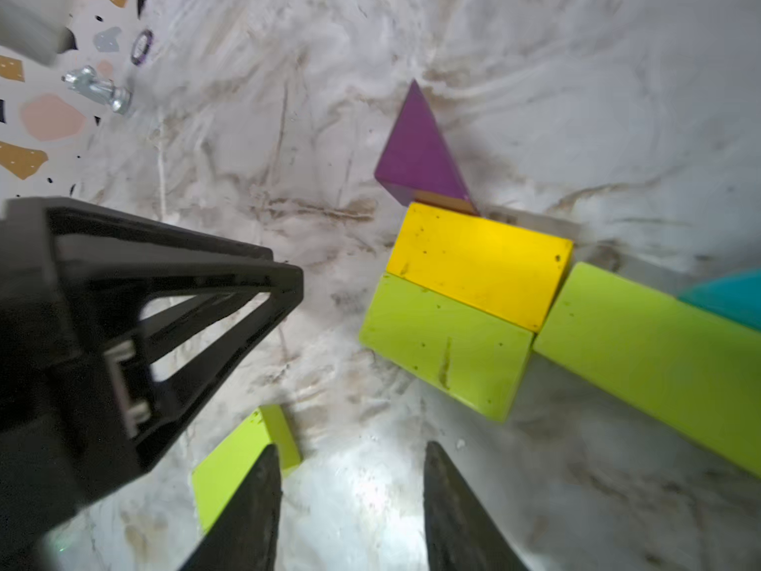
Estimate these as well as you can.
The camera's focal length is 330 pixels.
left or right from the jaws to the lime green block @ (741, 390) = right
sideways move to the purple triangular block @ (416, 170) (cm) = 2 right
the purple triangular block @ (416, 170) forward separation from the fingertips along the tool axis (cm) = 6
